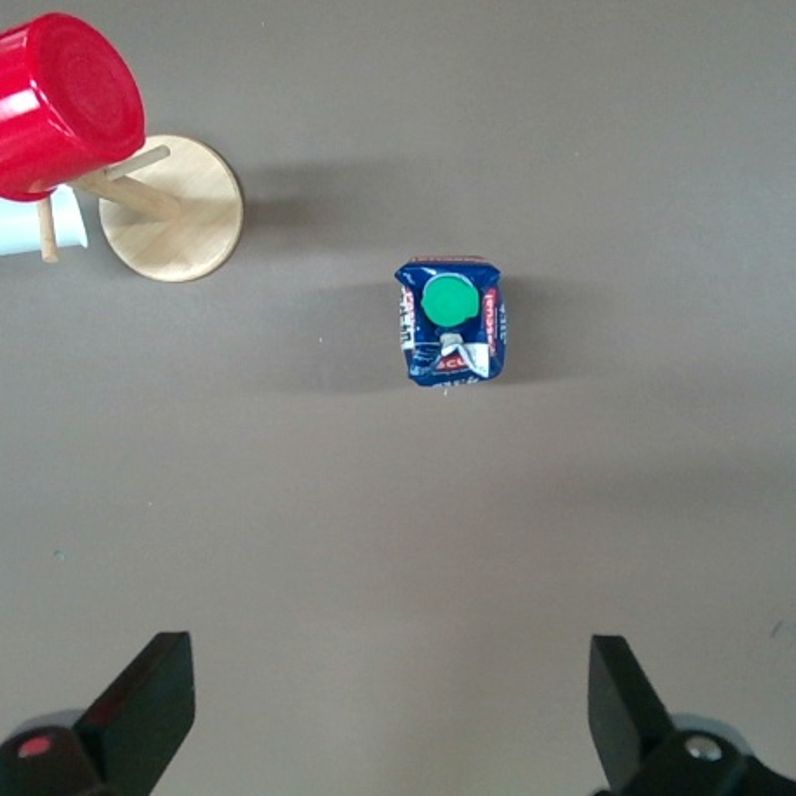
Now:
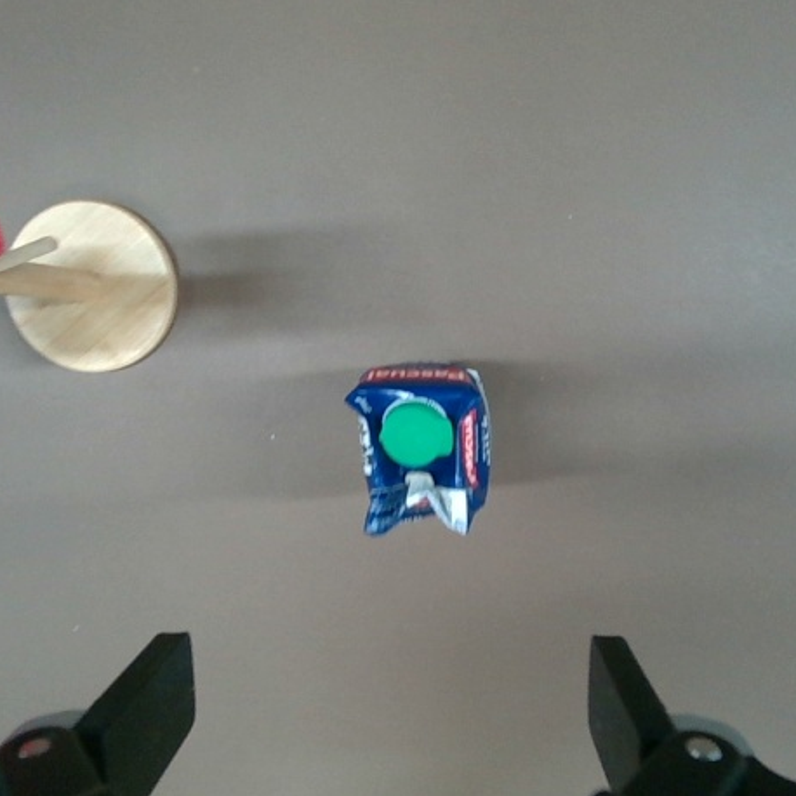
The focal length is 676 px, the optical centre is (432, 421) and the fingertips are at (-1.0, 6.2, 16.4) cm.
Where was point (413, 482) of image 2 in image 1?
[447, 339]
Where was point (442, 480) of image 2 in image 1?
[469, 338]
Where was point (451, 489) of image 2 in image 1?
[476, 343]
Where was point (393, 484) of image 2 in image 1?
[431, 341]
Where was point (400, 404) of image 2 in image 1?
[437, 277]
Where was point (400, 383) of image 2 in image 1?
[437, 264]
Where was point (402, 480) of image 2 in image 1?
[438, 339]
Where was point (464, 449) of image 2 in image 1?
[486, 323]
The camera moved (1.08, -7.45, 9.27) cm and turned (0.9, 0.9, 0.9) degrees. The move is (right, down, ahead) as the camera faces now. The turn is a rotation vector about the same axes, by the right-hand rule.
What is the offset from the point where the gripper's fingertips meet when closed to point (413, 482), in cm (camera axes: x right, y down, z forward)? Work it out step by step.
In image 1: (447, 339)
Lens distortion: small
Without the rotation = (447, 339) rotated by (-0.9, -0.9, -0.9) degrees = (435, 350)
Shift in y = 350 - 482 = -132 px
Pixels from centre = 350 - 421 = -71 px
Depth = (focal length × move down - pixels from centre × move ahead) / shift = (676 × (-7.45) - (-71) × 9.27) / (-132) = (-5036.2 - (-658.17)) / (-132) = -4378.03 / (-132) = 33.2 cm
Right of the camera = (x - centre x) × depth / focal length = (413 - 432) × 33.2 / 676 = -0.9 cm
Down from the camera = (y - centre y) × depth / focal length = (482 - 421) × 33.2 / 676 = 3.0 cm
From the fingertips = (right, down, depth) - fingertips = (-0.9, 3.0, 33.2) - (-1.0, 6.2, 16.4) = (0.1, -3.2, 16.8) cm
Is that point where the fingertips would close? no
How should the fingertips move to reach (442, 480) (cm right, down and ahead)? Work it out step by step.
In image 1: (469, 338)
Lens distortion: small
Without the rotation = (469, 338) rotated by (-0.9, -0.9, -0.9) degrees = (457, 348)
Shift in y = 348 - 480 = -132 px
Pixels from centre = 348 - 421 = -73 px
Depth = (focal length × move down - pixels from centre × move ahead) / shift = (676 × (-7.45) - (-73) × 9.27) / (-132) = (-5036.2 - (-676.71)) / (-132) = -4359.49 / (-132) = 33.0 cm
Right of the camera = (x - centre x) × depth / focal length = (442 - 432) × 33.0 / 676 = 0.5 cm
Down from the camera = (y - centre y) × depth / focal length = (480 - 421) × 33.0 / 676 = 2.9 cm
From the fingertips = (right, down, depth) - fingertips = (0.5, 2.9, 33.0) - (-1.0, 6.2, 16.4) = (1.5, -3.3, 16.6) cm
Is that point where the fingertips would close? no
